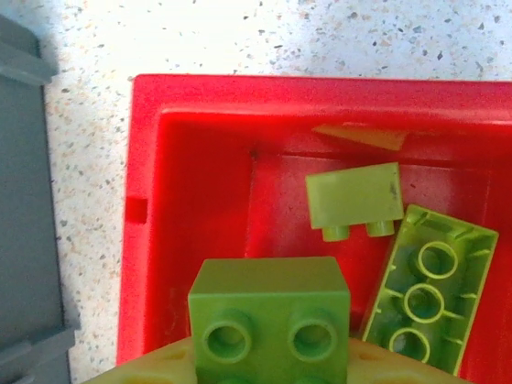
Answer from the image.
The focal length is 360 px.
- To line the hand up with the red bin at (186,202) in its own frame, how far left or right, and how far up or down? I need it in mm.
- It's 26 mm left and 31 mm up.
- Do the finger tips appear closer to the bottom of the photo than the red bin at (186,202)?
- Yes.
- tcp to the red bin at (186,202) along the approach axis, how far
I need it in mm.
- About 29 mm, forward only.
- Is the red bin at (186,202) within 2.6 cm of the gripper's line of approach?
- No.
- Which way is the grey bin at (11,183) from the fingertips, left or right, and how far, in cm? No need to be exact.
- About 12 cm left, I think.
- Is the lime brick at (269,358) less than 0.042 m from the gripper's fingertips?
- Yes.
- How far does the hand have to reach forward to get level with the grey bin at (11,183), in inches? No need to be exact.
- That'd be 4 in.
